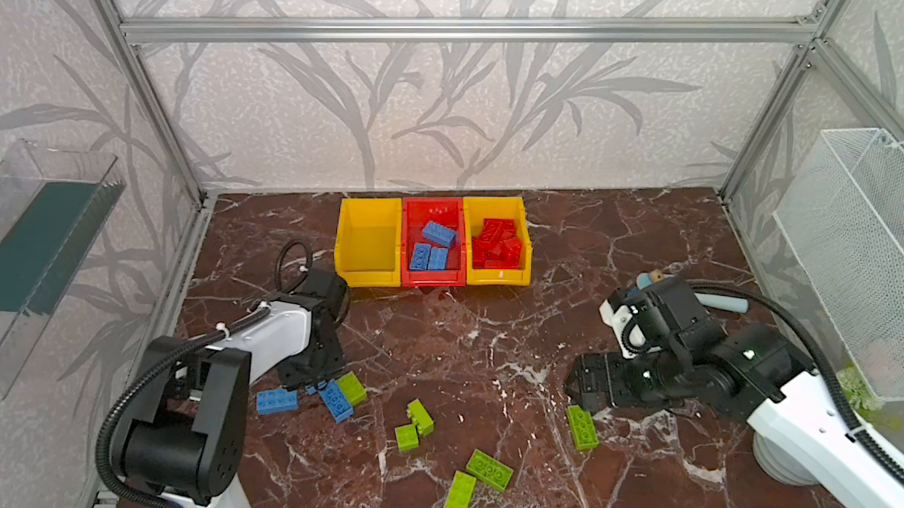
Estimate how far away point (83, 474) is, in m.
0.892
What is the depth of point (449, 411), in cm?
91.7
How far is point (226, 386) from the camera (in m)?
0.491
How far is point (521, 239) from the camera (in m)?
1.068
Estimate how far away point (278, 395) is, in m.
0.920
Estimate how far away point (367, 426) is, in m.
0.902
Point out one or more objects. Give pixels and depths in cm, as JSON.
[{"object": "green lego brick", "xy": [482, 465], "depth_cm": 84.1}, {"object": "green lego brick", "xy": [417, 414], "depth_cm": 88.7}, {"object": "green lego brick", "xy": [460, 493], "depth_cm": 81.7}, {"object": "small green lego brick", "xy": [407, 437], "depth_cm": 87.4}]
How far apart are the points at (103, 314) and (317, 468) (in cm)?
45.6
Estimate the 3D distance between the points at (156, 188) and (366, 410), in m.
0.627
